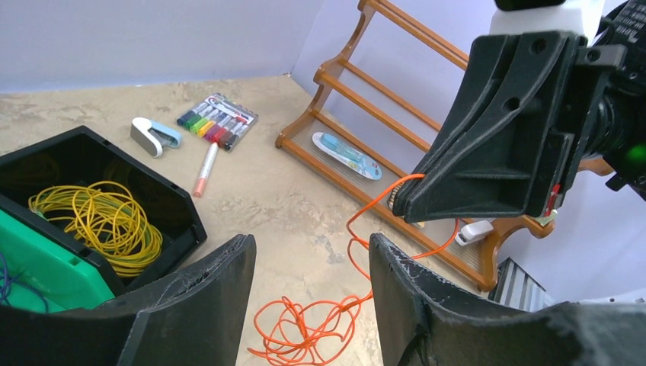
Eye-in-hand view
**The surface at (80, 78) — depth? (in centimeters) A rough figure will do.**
51 cm

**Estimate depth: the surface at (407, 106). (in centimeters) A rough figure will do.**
67 cm

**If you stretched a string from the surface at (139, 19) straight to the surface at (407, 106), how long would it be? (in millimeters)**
501 mm

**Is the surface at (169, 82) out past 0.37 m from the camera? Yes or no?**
yes

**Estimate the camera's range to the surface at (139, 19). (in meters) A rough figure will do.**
0.51 m

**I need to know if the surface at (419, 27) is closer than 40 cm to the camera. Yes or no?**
no

